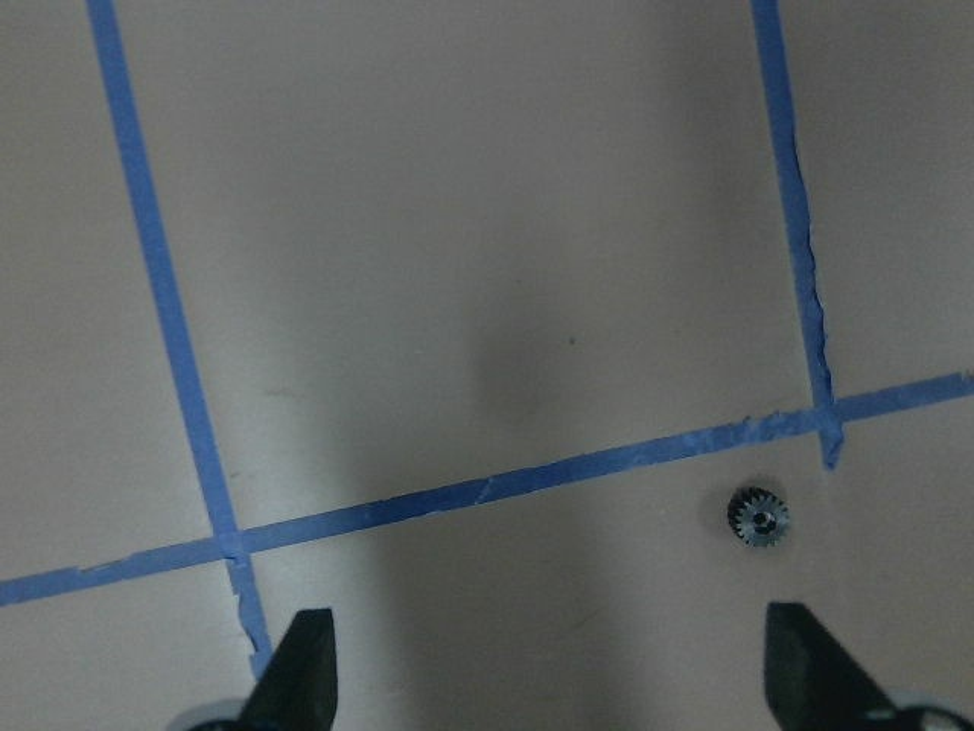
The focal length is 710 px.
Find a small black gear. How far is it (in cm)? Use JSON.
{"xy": [757, 520], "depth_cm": 28.1}
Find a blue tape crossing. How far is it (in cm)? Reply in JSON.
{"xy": [831, 422], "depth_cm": 27.9}
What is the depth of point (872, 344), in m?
0.276
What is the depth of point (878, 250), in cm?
27.2
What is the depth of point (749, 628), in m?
0.288
